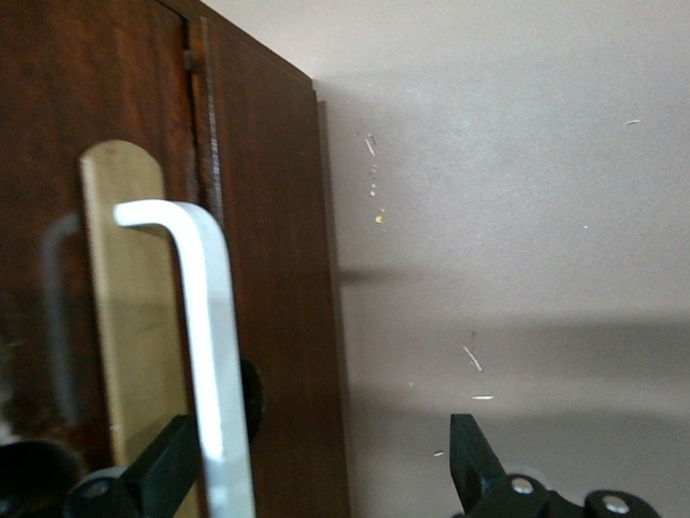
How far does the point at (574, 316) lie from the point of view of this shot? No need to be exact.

225 millimetres

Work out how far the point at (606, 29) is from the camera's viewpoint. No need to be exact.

210 millimetres

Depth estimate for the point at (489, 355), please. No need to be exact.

244 millimetres

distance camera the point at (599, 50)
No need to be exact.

212 millimetres

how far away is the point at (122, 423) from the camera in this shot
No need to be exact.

128 millimetres

